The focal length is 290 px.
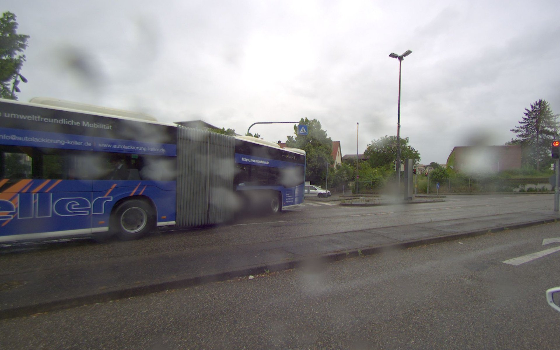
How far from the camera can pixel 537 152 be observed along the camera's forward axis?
74.8 meters

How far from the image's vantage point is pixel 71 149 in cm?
597

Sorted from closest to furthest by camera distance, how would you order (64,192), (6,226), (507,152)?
(6,226), (64,192), (507,152)

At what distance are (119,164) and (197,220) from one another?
8.23ft

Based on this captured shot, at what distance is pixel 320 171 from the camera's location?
44.3 m

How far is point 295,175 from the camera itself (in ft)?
47.2

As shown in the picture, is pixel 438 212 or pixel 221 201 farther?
pixel 438 212

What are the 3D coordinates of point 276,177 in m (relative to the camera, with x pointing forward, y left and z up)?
(12.53, 0.24, -0.02)

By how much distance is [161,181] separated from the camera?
733 cm

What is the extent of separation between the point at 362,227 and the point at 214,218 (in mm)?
4240

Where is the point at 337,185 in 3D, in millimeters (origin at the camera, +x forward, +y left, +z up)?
(49750, -9515, -1352)

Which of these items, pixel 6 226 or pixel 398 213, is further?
pixel 398 213

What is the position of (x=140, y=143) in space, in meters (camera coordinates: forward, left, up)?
(6.97, 3.44, 0.79)

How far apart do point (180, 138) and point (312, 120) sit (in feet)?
124

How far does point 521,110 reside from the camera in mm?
66922

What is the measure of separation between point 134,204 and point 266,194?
5.32 meters

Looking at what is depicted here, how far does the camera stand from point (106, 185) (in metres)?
6.48

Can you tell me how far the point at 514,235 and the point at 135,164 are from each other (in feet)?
32.8

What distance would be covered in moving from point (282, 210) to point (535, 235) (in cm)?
871

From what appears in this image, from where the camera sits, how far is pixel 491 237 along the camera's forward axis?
7.33m

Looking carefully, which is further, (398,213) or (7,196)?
(398,213)

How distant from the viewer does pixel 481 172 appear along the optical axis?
38582 millimetres

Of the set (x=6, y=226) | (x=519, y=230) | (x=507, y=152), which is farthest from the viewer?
(x=507, y=152)
